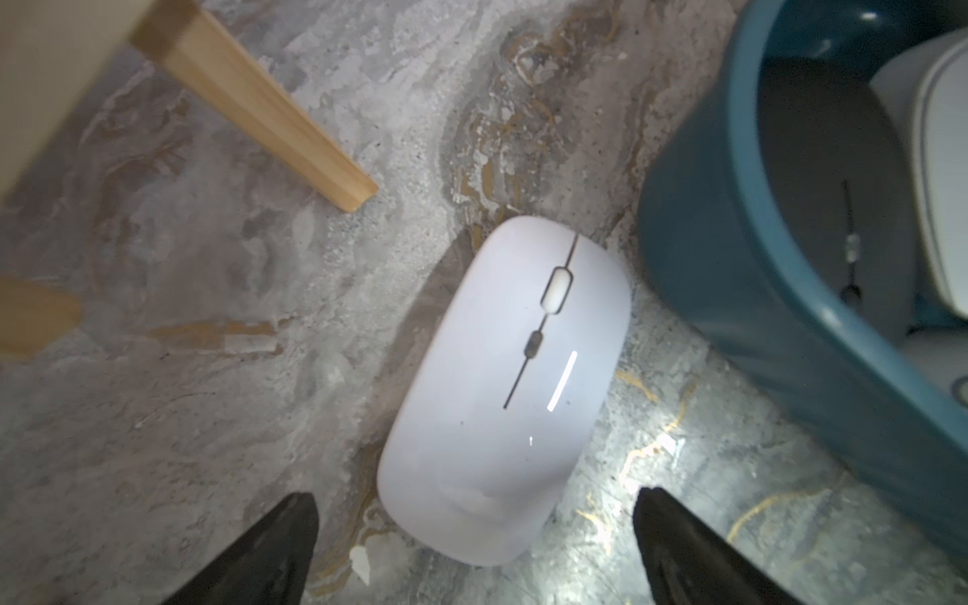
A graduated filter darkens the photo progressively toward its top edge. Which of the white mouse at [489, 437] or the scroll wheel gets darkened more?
the scroll wheel

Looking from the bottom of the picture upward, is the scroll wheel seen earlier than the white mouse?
no

